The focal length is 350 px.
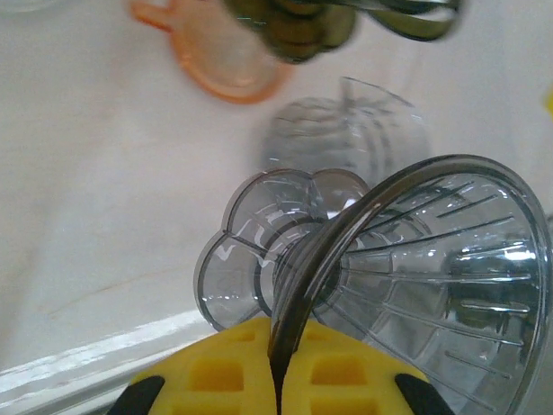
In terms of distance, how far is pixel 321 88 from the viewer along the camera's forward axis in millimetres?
316

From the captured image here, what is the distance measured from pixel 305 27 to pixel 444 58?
28.1 centimetres

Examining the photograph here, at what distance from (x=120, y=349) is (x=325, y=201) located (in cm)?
17.7

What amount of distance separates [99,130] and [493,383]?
0.814 ft

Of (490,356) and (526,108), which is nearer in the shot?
(490,356)

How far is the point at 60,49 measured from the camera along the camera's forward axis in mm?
216

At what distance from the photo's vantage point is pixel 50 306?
212 millimetres

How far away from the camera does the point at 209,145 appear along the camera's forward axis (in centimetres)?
26.4

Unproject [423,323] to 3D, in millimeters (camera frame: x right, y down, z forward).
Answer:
(60, 47, 144)

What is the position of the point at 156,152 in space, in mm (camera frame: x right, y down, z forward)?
(-83, -38, 245)

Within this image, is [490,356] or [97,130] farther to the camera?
[97,130]

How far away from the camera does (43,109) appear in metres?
0.21

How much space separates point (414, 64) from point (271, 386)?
0.40 m

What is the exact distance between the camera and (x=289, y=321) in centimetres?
7.3

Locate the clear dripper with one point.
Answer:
(437, 287)

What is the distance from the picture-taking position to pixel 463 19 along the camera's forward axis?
0.42 metres

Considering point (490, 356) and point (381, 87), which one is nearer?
point (490, 356)

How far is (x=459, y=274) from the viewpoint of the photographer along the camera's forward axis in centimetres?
14.2
